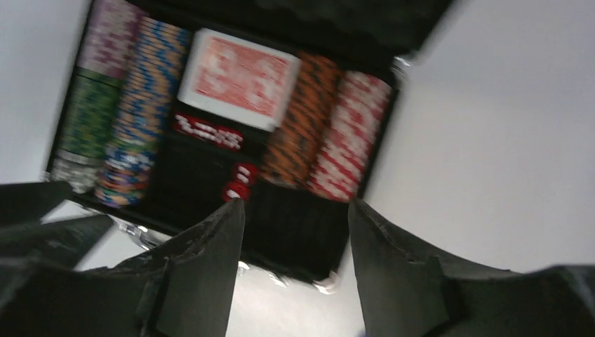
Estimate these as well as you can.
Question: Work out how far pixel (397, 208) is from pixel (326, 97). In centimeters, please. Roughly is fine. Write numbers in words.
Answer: Thirteen centimetres

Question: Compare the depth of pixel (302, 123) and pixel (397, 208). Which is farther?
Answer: Pixel (397, 208)

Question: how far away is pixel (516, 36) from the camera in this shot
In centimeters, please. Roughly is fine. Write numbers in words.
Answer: Twenty-eight centimetres

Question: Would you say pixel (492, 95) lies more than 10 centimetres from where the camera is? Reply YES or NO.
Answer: YES

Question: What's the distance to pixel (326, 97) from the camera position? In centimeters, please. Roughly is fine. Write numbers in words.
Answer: Twenty-six centimetres

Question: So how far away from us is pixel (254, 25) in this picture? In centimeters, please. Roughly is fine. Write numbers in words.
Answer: Twenty-six centimetres

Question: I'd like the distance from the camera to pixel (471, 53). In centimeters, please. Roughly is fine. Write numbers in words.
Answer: Twenty-eight centimetres

